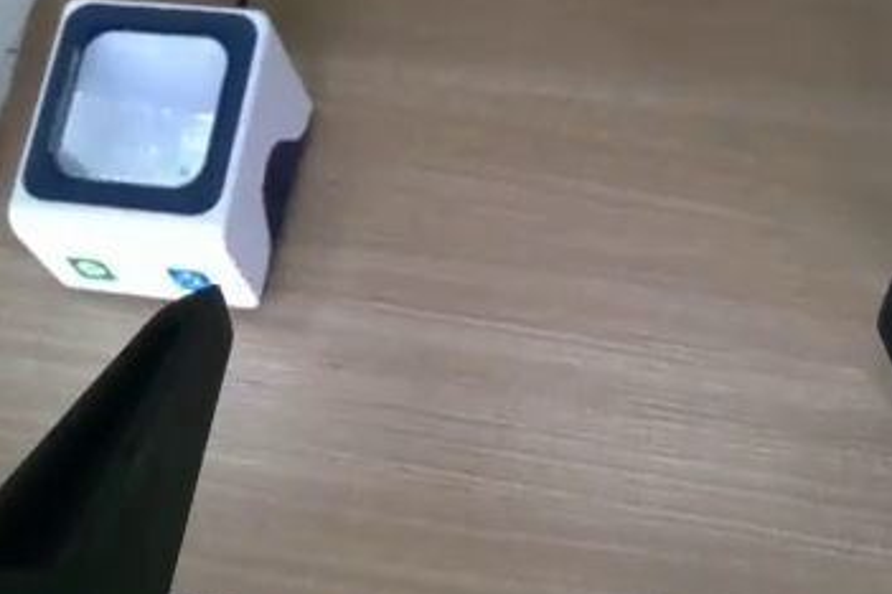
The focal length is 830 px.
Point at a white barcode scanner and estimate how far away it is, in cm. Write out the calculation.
Position in the image: (171, 112)
Edges: (124, 293), (204, 7)
Apparent span = √((204 − 124)² + (293 − 7)²) = 297 px
Actual span ≈ 12.7 cm
Distance from the camera = focal length × actual span ÷ apparent span = 830 × 12.7 ÷ 297 = 35.5 cm
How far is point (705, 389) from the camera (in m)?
0.34
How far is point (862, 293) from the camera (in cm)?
35.8
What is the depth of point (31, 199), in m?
0.32
